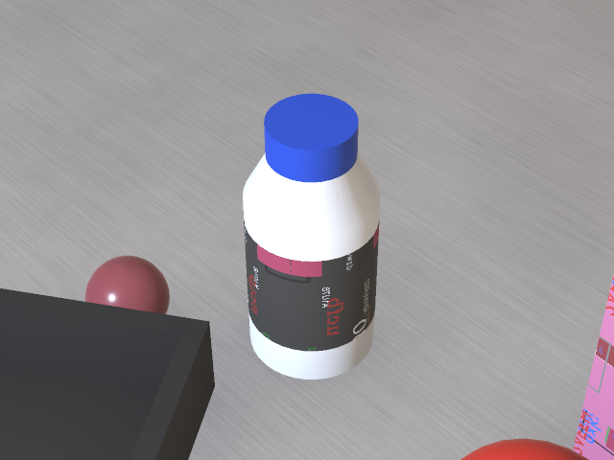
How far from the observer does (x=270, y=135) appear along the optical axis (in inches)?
14.62

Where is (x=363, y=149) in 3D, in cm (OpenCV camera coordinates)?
(2.5, -3.6, 52.5)

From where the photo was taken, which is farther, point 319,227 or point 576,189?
point 576,189

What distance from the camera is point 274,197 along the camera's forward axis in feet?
1.249

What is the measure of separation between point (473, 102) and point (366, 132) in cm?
5.6

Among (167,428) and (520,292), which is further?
(520,292)

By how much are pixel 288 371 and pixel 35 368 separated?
90 millimetres

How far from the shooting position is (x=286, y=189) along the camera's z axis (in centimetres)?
37.8

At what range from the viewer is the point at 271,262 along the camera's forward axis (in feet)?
1.287

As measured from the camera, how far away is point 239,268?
1.536 feet

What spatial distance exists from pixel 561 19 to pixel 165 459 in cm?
34.2

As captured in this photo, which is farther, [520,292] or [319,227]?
[520,292]

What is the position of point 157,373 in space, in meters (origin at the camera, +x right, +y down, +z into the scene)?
(-0.052, 0.050, 0.413)

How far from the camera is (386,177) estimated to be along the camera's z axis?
0.510 metres

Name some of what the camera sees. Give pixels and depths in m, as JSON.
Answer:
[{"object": "bottle", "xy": [311, 241], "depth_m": 0.380}]

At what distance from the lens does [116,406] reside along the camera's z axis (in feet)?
1.352

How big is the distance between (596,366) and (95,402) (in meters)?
0.173

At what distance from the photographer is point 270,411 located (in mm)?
414
